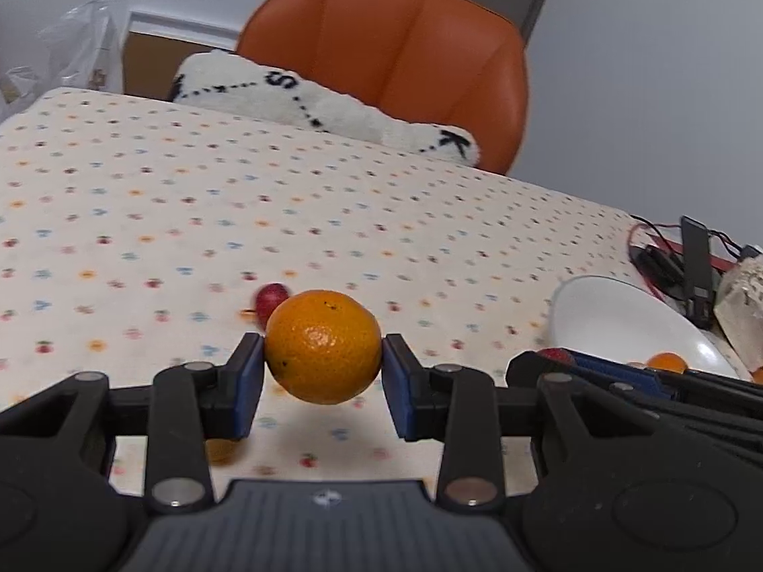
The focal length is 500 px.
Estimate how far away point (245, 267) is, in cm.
29.1
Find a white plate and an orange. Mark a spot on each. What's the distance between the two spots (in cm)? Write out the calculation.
White plate: pixel (608, 318), depth ≈ 32.3 cm
Orange: pixel (321, 343), depth ≈ 14.2 cm
Offset across the image ≈ 21.2 cm
Depth offset = 32.3 - 14.2 = 18.1 cm
Distance = √(offset across the image² + depth offset²) = √(21.2² + 18.1²) = 27.9 cm
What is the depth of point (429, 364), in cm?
26.7
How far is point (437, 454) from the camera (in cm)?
21.8
